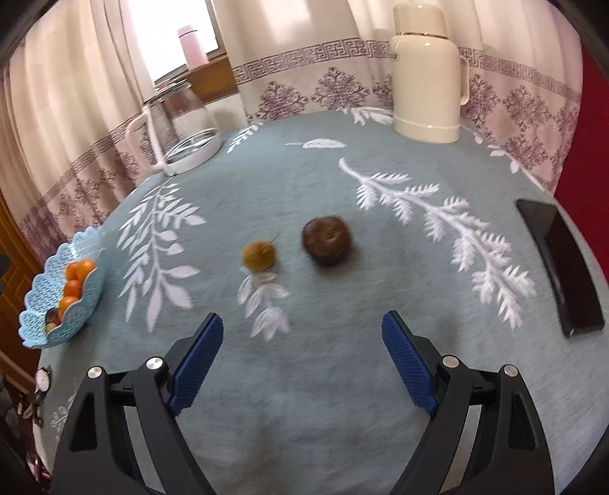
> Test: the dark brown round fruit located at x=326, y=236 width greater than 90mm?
No.
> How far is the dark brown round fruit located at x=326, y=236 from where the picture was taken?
Estimated at 178mm.
